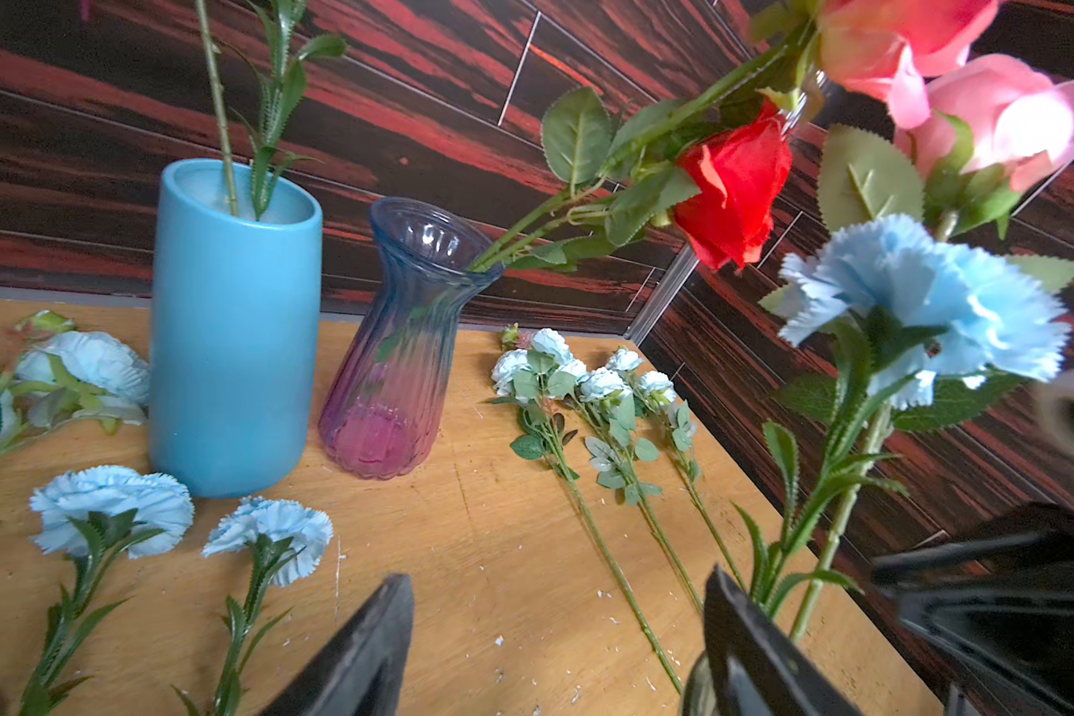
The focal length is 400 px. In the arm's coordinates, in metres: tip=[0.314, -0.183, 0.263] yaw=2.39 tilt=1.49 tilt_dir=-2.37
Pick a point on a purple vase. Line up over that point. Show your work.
Purple vase: pixel (385, 399)
Where the gripper would land: below the picture
Error right in the picture ~ -0.071 m
Error up in the picture ~ 0.206 m
Picture right, in the arm's axes = (cos(yaw), sin(yaw)) = (cos(2.39), sin(2.39)) = (-0.731, 0.683)
Picture up, in the arm's axes = (-sin(yaw), cos(yaw)) = (-0.683, -0.731)
Move = error right * picture right + error up * picture up = -0.071 * (-0.731, 0.683) + 0.206 * (-0.683, -0.731) = (-0.089, -0.199) m
Target = tip + move = (0.314, -0.183) + (-0.089, -0.199) = (0.225, -0.382) m
Distance to move = sqrt((-0.089)**2 + (-0.199)**2) = 0.218 m
Lined up already (within 0.02 m)? 0.218 >= 0.02, so no
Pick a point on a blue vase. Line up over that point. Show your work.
Blue vase: pixel (233, 267)
Where the gripper would land: below the picture
Error right in the picture ~ -0.158 m
Error up in the picture ~ 0.152 m
Picture right, in the arm's axes = (cos(yaw), sin(yaw)) = (cos(2.39), sin(2.39)) = (-0.731, 0.683)
Picture up, in the arm's axes = (-sin(yaw), cos(yaw)) = (-0.683, -0.731)
Move = error right * picture right + error up * picture up = -0.158 * (-0.731, 0.683) + 0.152 * (-0.683, -0.731) = (0.012, -0.219) m
Target = tip + move = (0.314, -0.183) + (0.012, -0.219) = (0.326, -0.402) m
Distance to move = sqrt(0.012**2 + (-0.219)**2) = 0.219 m
Lined up already (within 0.02 m)? 0.219 >= 0.02, so no
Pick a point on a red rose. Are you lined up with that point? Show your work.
Red rose: pixel (740, 165)
Where the gripper would land: below the picture
Error right in the picture ~ 0.047 m
Error up in the picture ~ 0.142 m
Picture right, in the arm's axes = (cos(yaw), sin(yaw)) = (cos(2.39), sin(2.39)) = (-0.731, 0.683)
Picture up, in the arm's axes = (-sin(yaw), cos(yaw)) = (-0.683, -0.731)
Move = error right * picture right + error up * picture up = 0.047 * (-0.731, 0.683) + 0.142 * (-0.683, -0.731) = (-0.131, -0.072) m
Target = tip + move = (0.314, -0.183) + (-0.131, -0.072) = (0.183, -0.255) m
Distance to move = sqrt((-0.131)**2 + (-0.072)**2) = 0.149 m
Lined up (within 0.02 m)? 0.149 >= 0.02, so no
